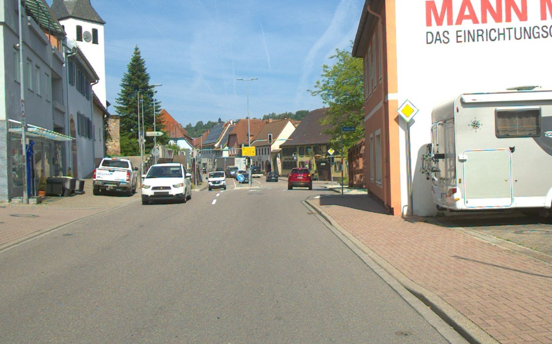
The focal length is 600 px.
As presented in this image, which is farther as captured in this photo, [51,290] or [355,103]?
[355,103]

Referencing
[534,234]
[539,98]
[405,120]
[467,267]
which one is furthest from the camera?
[405,120]

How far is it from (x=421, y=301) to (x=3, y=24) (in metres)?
18.8

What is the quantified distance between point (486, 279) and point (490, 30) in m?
10.6

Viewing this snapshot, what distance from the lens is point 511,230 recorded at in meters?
12.2

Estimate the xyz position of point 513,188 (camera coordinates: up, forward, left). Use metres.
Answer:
(-0.32, 12.25, -4.84)

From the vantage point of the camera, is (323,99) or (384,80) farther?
(323,99)

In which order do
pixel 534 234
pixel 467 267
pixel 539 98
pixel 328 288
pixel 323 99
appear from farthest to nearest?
1. pixel 323 99
2. pixel 539 98
3. pixel 534 234
4. pixel 467 267
5. pixel 328 288

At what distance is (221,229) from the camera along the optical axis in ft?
46.3

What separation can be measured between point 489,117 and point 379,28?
4.88 m

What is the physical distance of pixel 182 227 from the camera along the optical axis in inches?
564

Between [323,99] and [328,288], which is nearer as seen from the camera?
[328,288]

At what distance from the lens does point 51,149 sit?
29722 millimetres

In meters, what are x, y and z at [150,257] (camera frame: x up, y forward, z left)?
(-1.33, 9.81, 2.05)

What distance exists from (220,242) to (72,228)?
5.35m

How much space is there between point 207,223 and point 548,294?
33.7 ft

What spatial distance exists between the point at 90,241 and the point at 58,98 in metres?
24.2

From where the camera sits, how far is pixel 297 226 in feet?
49.2

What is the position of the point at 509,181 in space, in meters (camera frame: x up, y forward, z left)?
(-0.18, 12.24, -4.76)

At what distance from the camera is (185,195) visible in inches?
938

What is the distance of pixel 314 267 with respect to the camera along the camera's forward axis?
352 inches

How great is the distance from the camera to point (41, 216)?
1773cm

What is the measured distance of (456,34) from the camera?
1619 cm
